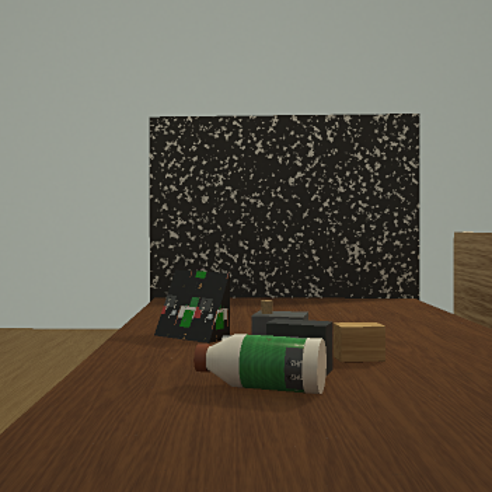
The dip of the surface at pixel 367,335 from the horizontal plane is 90°.
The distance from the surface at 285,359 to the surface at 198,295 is 375 mm.
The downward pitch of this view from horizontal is 2°.
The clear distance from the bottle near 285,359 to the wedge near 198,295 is 235 mm.
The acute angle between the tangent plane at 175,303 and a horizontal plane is 63°.
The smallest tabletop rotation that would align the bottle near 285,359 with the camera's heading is 74°.
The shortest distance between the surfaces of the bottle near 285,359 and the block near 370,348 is 134 mm.
